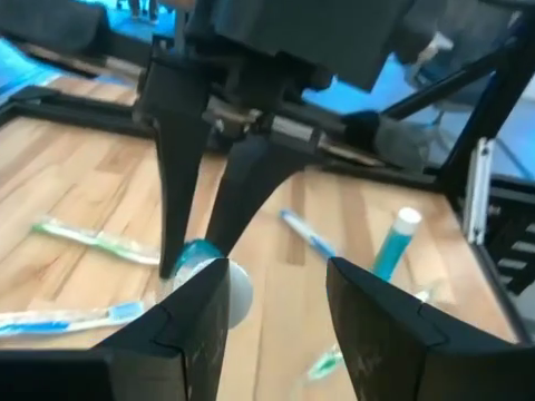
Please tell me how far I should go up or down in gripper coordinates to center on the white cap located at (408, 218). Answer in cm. Down 8.7 cm
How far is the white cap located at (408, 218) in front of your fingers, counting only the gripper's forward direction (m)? Roughly 0.251 m
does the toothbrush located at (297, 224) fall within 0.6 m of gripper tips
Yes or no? Yes
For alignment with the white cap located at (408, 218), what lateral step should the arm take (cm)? Right 15.5 cm
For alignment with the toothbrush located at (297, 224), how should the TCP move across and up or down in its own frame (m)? Right 0.051 m, down 0.129 m
